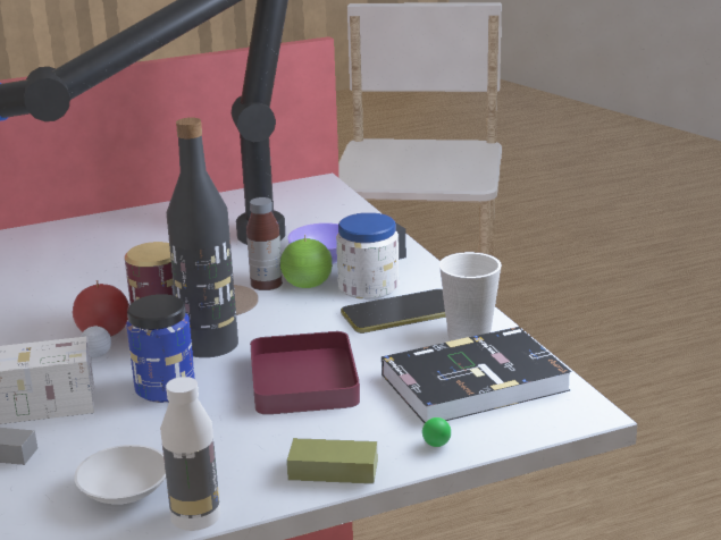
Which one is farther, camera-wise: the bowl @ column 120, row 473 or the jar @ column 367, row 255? The jar
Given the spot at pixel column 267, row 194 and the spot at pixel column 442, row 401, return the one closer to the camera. The spot at pixel column 442, row 401
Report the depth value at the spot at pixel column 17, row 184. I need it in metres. 1.90 metres
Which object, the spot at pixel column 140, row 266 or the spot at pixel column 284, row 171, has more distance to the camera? The spot at pixel column 284, row 171
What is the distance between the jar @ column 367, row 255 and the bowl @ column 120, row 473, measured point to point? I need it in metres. 0.50 metres
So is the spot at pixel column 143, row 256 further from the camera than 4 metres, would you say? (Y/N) N
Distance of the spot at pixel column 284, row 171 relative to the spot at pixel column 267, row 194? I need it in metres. 0.28 metres
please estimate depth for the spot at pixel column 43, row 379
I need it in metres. 1.35 metres
